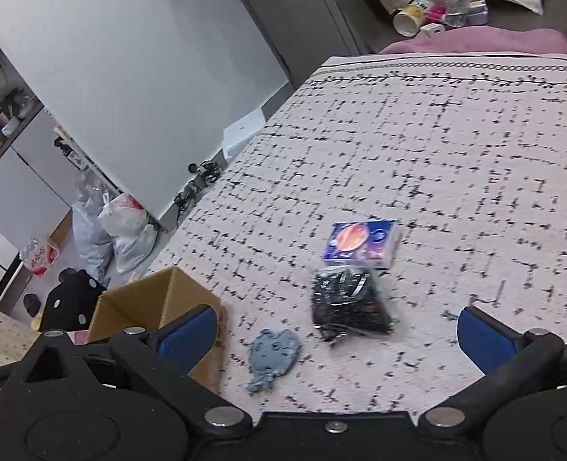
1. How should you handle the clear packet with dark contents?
Grip it gently to avoid tearing it.
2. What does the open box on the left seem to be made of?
It seems to be made of brown cardboard.
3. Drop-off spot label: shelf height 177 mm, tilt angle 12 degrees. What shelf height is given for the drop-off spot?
177 mm
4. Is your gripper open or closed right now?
Your gripper is open, with its two blue-padded fingers spread apart.
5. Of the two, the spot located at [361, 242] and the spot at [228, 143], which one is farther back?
spot at [228, 143]
